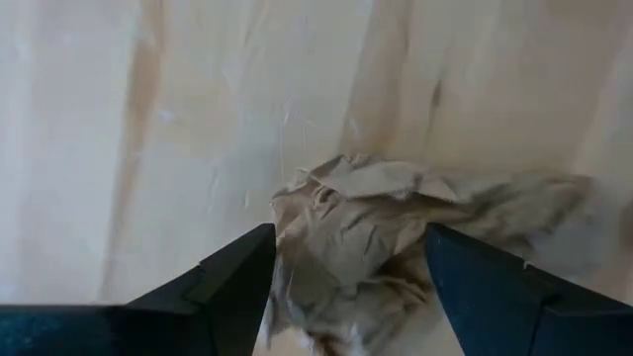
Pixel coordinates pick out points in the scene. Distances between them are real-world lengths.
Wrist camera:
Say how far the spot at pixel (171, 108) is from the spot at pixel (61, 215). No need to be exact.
It comes to 7 cm.
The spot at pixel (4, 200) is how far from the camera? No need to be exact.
The depth is 13 cm.
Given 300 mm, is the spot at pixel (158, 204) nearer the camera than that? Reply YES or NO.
YES
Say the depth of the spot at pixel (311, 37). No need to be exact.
Its depth is about 11 cm.
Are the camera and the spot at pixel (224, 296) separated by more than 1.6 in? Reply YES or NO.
YES
